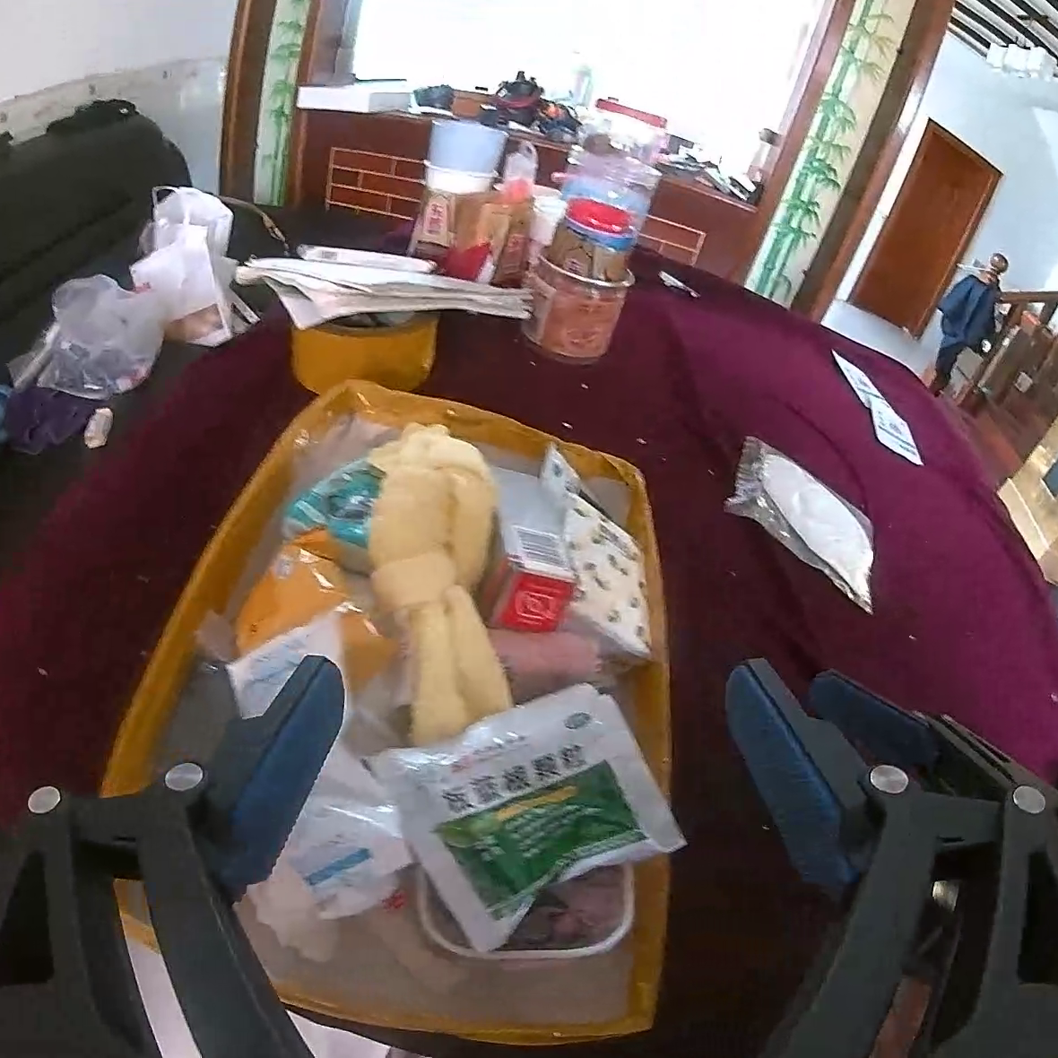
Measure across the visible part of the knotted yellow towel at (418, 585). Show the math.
Physical size: about 3.9 cm
Opposite edges: (371, 589), (479, 580)
Size in pixels = sqrt((479 - 371)^2 + (589 - 580)^2) = 108 px
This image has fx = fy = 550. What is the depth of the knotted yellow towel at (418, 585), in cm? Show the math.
Distance from the camera = focal length * physical size / size in pixels = 550 * 3.9 / 108 = 19.9 cm
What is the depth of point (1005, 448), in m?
2.166
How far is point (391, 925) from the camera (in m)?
0.140
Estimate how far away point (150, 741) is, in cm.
14.1
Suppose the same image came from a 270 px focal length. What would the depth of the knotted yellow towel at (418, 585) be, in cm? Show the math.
Distance from the camera = focal length * physical size / size in pixels = 270 * 3.9 / 108 = 9.8 cm
